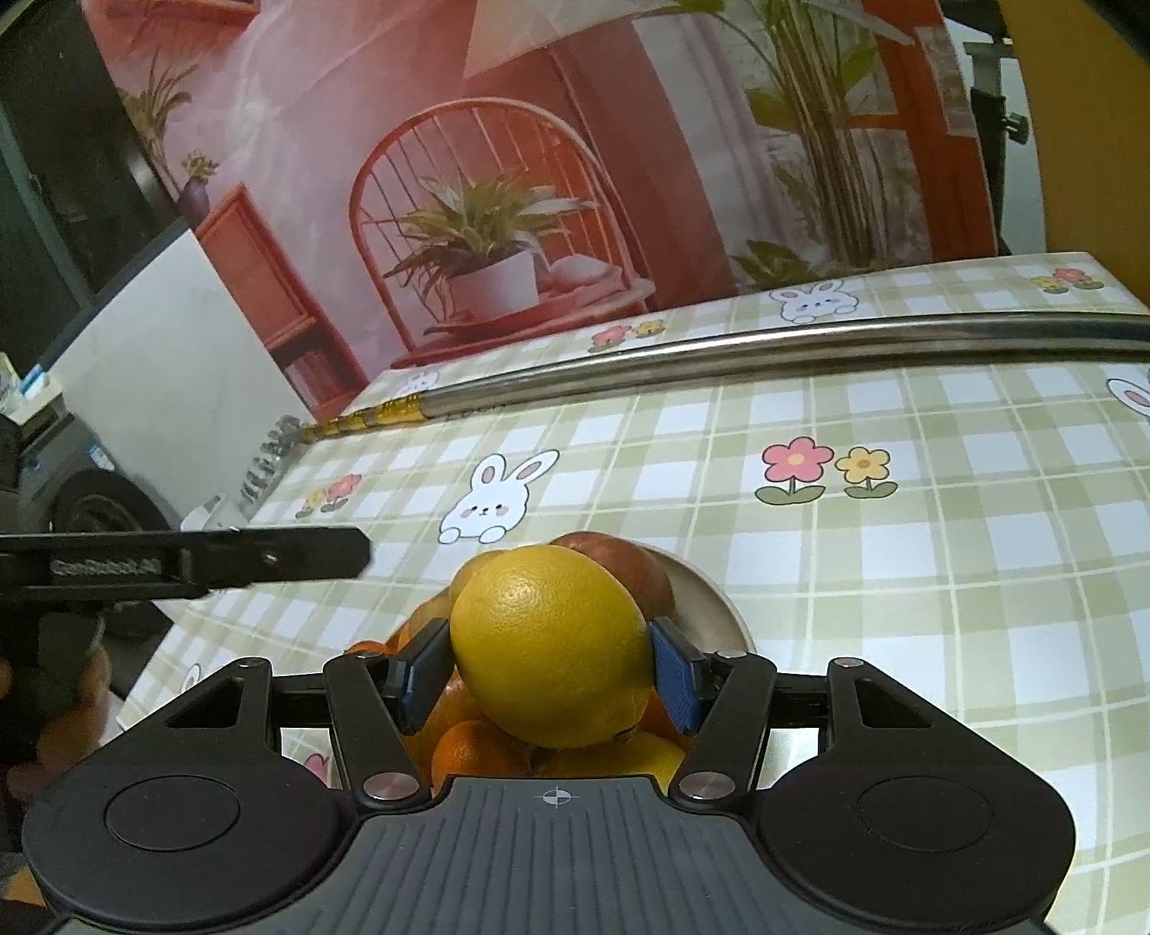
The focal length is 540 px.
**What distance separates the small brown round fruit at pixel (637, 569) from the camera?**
202 millimeters

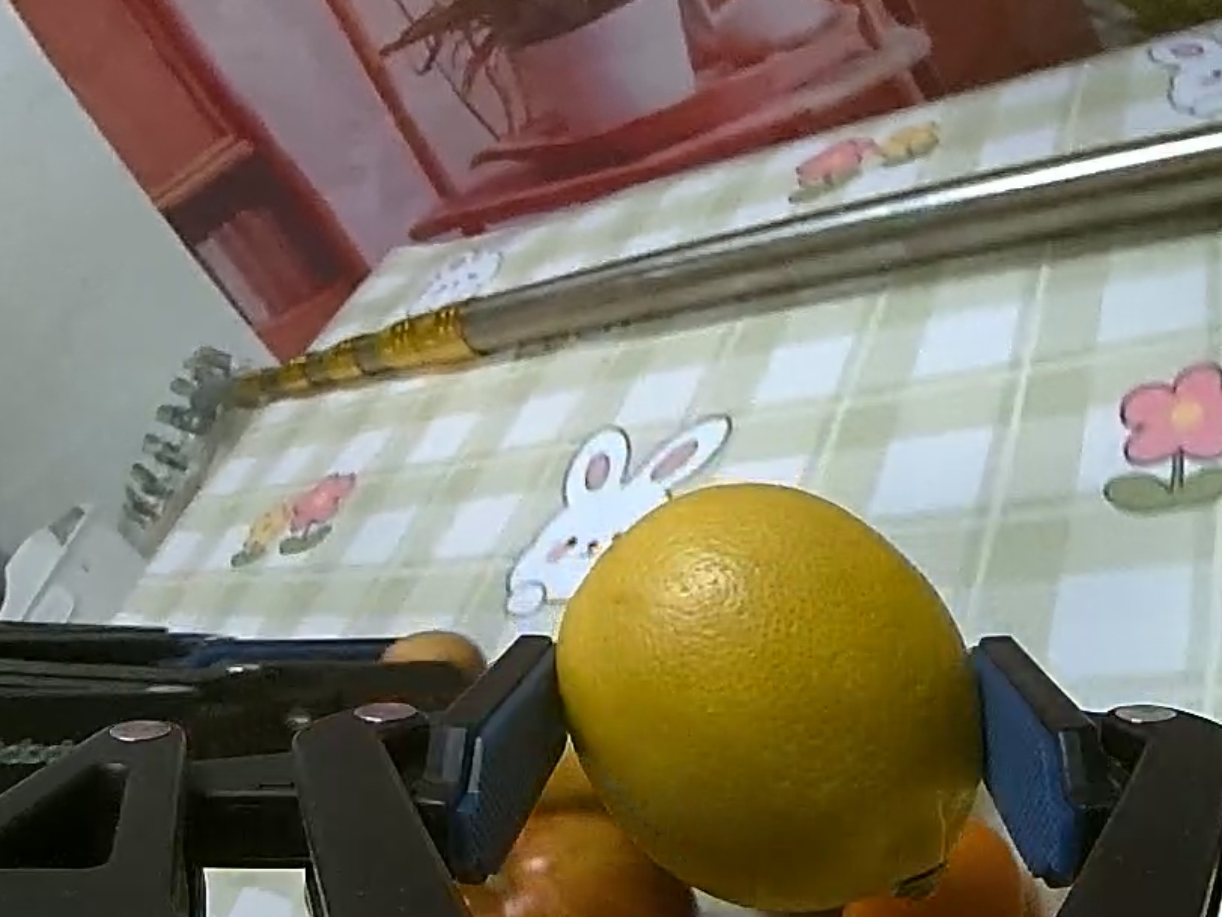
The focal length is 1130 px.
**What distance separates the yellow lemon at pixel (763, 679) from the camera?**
115 millimeters

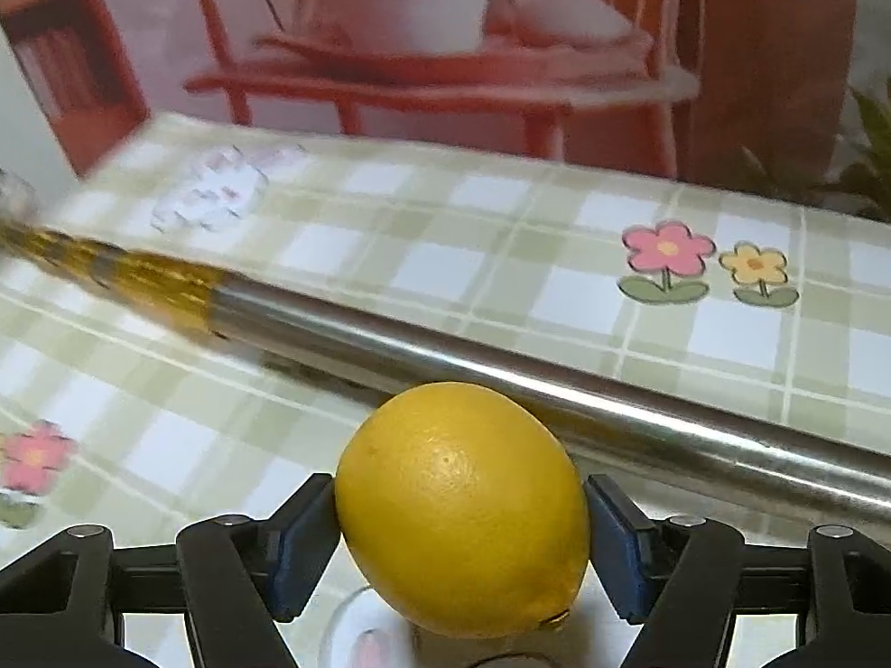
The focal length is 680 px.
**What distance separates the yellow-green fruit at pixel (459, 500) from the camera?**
115 millimeters

